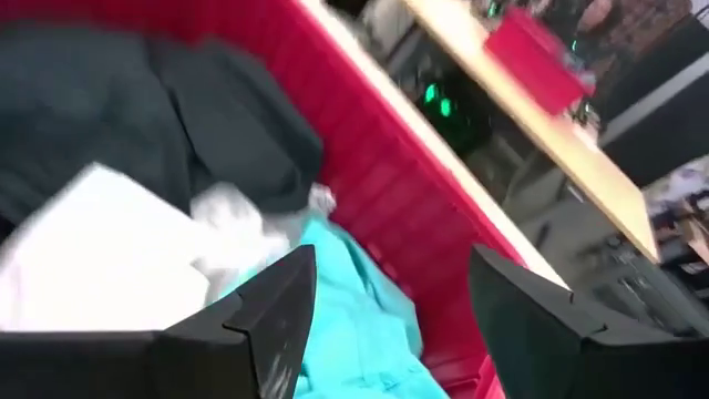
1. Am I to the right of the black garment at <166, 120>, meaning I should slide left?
yes
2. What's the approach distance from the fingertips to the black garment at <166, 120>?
around 24.0 centimetres
